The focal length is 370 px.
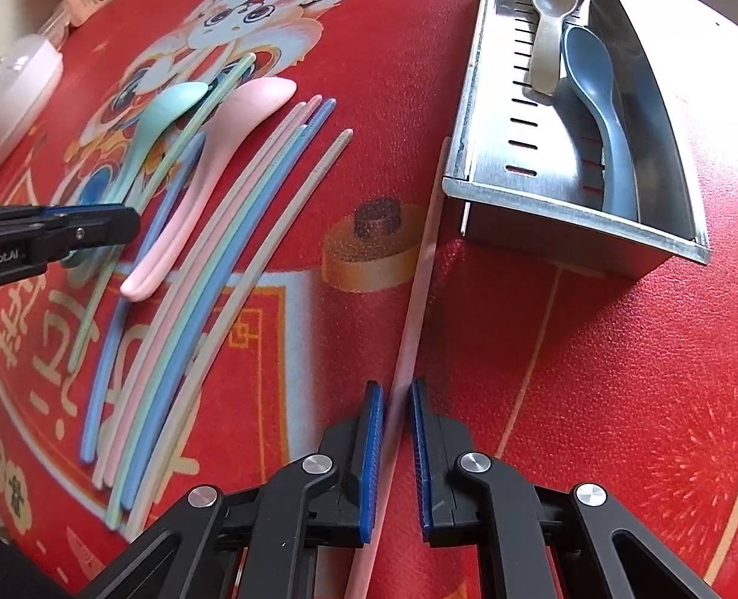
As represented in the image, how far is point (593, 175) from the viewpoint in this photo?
0.140 meters

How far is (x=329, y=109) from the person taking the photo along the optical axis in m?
0.171

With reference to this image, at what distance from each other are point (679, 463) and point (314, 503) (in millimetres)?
142

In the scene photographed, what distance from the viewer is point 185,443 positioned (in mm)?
135

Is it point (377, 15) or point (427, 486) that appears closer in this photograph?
point (427, 486)

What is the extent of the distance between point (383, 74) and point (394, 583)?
9.52 inches

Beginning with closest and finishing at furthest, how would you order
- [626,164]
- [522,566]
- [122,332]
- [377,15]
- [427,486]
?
[522,566], [427,486], [626,164], [122,332], [377,15]

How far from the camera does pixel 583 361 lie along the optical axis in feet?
0.393

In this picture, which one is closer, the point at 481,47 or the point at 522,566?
the point at 522,566

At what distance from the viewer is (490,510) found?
60mm

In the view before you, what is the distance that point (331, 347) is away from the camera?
13.7 centimetres

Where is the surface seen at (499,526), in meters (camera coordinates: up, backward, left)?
(-0.042, -0.055, -0.023)

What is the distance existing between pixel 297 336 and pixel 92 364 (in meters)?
0.124

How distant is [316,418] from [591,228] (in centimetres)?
11.3

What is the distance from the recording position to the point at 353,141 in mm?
165

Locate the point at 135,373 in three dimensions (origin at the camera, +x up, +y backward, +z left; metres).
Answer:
(-0.033, -0.143, 0.108)

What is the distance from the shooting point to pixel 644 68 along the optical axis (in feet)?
0.388
